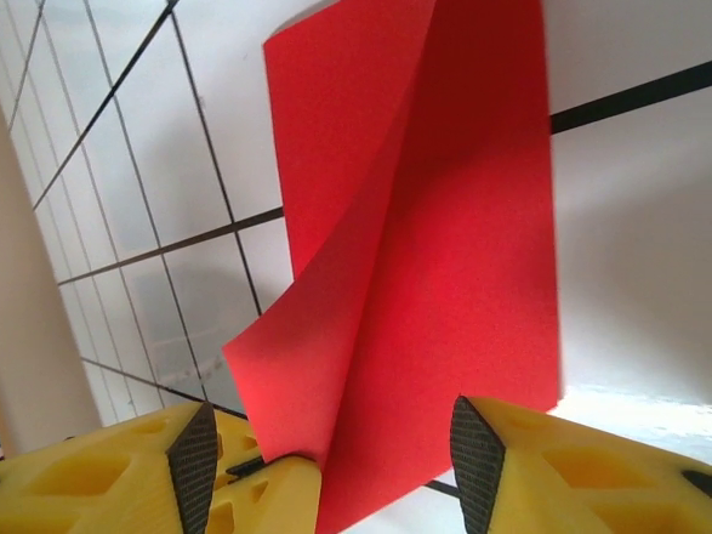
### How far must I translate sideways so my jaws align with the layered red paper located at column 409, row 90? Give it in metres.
Roughly 0.020 m to the right.

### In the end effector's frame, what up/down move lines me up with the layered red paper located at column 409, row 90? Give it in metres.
Move the gripper 0.054 m up.

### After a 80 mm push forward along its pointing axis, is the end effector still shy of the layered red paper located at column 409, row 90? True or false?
false

